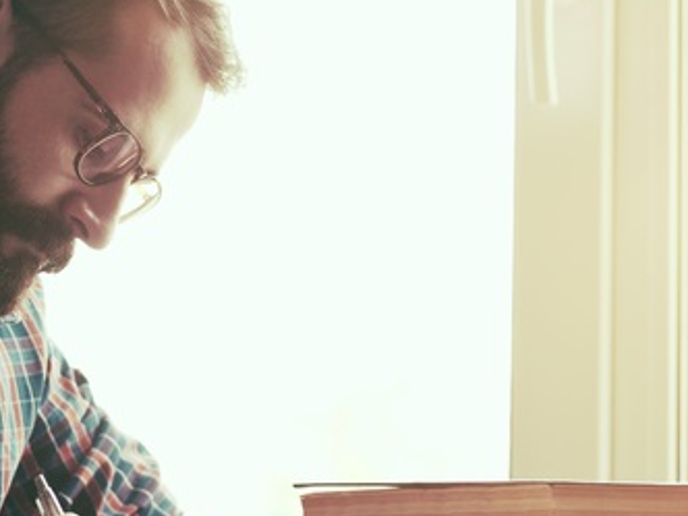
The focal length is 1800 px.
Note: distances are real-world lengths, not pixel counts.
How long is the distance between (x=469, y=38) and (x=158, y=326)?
476 millimetres

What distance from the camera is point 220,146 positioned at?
2.06 m

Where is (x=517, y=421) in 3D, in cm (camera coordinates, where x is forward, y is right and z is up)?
(191, 18, -17)

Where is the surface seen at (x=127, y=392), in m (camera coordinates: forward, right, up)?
(2.05, -0.25, -0.15)

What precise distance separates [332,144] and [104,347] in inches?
14.0

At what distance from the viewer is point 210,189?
205 cm

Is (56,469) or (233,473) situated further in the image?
(233,473)

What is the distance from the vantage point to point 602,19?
1.93 metres

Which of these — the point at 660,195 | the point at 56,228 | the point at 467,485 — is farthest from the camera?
the point at 660,195

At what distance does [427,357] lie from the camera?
1960 mm

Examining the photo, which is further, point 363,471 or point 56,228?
point 363,471

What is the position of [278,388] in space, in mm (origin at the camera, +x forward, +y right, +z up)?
(1993, -72, -144)

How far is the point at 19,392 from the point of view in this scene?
1.65 m

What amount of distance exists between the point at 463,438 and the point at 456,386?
0.18ft

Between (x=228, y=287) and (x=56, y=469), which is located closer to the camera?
(x=56, y=469)

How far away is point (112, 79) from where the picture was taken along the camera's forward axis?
4.94 feet

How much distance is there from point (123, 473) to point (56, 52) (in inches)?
17.0

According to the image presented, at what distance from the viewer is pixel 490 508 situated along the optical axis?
1217 millimetres

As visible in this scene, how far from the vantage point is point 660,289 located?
1903mm

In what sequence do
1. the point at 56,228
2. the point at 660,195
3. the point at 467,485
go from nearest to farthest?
the point at 467,485
the point at 56,228
the point at 660,195

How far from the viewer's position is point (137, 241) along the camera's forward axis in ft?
6.83

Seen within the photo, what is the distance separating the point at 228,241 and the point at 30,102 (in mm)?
560

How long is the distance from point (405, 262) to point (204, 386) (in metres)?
0.27
